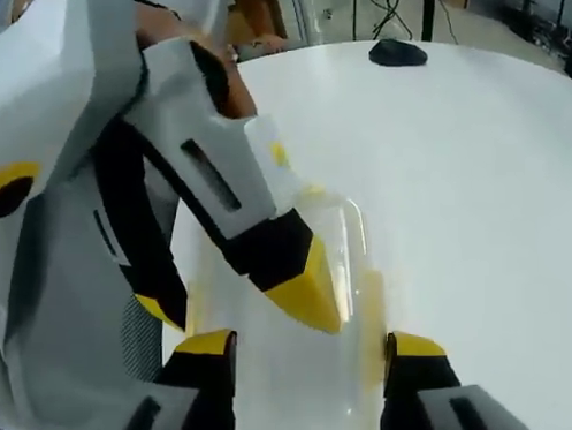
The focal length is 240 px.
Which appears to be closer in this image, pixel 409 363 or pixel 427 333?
pixel 409 363

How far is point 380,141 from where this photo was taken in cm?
25.2

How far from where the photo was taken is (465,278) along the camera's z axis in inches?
6.48

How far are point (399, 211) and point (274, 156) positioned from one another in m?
0.177

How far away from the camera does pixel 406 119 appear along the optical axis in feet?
0.848

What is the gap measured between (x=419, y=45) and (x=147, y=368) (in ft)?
2.258

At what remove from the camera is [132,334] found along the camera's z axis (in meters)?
0.217

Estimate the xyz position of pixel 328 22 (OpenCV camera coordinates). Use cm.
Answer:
(39.8, -204.2, 194.4)

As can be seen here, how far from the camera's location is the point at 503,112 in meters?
0.228

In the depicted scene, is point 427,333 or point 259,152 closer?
point 259,152

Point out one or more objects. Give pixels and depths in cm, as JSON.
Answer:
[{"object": "container", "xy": [282, 394], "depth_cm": 16.3}, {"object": "table", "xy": [512, 210], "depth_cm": 17.3}]

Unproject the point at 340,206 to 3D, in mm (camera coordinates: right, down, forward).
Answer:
(51, -8, 227)

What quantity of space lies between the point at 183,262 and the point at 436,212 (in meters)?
0.266

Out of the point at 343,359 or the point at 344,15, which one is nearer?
the point at 343,359

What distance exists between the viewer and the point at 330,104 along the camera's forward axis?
0.982ft

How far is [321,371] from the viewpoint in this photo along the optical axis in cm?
16.5

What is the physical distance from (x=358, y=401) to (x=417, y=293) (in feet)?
0.340

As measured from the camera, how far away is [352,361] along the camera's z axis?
16.3 cm
